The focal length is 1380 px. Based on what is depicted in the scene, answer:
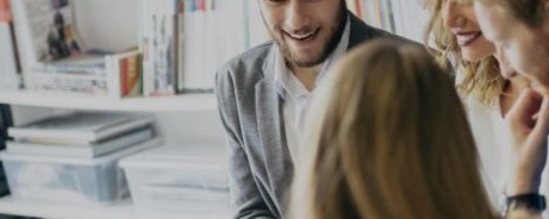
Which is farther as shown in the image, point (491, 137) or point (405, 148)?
point (491, 137)

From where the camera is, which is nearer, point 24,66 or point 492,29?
point 492,29

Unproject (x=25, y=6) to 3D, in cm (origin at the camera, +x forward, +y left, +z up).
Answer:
(391, 69, 28)

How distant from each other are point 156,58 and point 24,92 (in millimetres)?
500

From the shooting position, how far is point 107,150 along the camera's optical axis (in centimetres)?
389

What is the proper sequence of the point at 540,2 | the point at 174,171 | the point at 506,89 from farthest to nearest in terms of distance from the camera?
the point at 174,171 > the point at 506,89 > the point at 540,2

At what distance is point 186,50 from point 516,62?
2.00 meters

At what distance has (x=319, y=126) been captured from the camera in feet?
4.37

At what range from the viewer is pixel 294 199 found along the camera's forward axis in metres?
1.37

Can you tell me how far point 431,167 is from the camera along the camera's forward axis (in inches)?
51.8

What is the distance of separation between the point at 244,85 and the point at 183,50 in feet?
3.21

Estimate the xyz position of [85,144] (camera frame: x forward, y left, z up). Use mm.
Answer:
(3889, 522, -98)

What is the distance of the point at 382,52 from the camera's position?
1.35m

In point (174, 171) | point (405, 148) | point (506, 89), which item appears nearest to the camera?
point (405, 148)

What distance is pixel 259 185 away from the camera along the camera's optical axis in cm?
264

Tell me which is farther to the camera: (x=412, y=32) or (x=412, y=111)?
(x=412, y=32)

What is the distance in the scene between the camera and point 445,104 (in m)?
1.35

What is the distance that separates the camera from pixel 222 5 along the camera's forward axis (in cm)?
349

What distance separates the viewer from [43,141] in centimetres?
401

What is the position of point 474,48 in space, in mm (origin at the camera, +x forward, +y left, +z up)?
(2334, -339, 104)

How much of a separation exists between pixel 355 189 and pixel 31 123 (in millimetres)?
2982

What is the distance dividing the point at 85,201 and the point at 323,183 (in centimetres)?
270

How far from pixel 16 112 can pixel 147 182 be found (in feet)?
2.20
